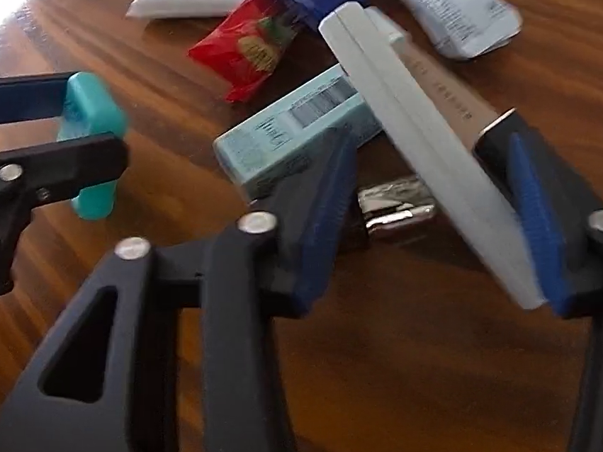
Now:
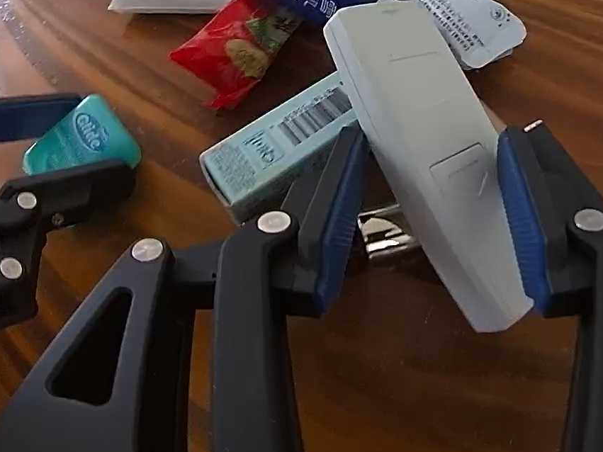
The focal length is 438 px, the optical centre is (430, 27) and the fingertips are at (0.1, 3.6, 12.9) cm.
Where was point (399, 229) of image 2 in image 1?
[408, 204]
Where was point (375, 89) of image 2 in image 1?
[372, 80]
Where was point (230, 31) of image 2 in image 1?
[243, 29]
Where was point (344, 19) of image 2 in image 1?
[341, 17]
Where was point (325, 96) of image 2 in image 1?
[330, 85]
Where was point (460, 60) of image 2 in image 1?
[456, 50]
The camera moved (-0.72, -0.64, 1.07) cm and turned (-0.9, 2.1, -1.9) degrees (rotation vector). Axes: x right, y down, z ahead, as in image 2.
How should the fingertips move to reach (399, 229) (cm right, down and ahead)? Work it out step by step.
In image 1: (408, 204)
Lens distortion: too large to triangulate
Estimated depth ≈ 12.3 cm
Right of the camera ≈ -0.9 cm
Down from the camera ≈ 6.1 cm
From the fingertips = (right, down, depth) - fingertips = (-0.9, 6.1, 12.3) - (0.1, 3.6, 12.9) = (-1.0, 2.5, -0.6) cm
If I closed now, would that point be between the fingertips? no
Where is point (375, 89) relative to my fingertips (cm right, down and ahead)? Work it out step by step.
In image 1: (372, 80)
Lens distortion: small
With the camera's turn undone = (372, 80) rotated by (0.9, -2.1, 1.9) degrees = (354, 71)
Shift in x = 354 - 375 = -21 px
Pixels from centre = 354 - 430 = -76 px
Depth = (focal length · move right - pixels from centre · move ahead) / shift = (438 · (-0.72) - (-76) · 1.07) / (-21) = (-315.36 - (-81.32)) / (-21) = -234.04 / (-21) = 11.1 cm
Right of the camera = (x - centre x) · depth / focal length = (375 - 430) · 11.1 / 438 = -1.4 cm
Down from the camera = (y - centre y) · depth / focal length = (89 - 27) · 11.1 / 438 = 1.6 cm
From the fingertips = (right, down, depth) - fingertips = (-1.4, 1.6, 11.1) - (0.1, 3.6, 12.9) = (-1.5, -2.0, -1.8) cm
If I closed now, would that point be between the fingertips? no
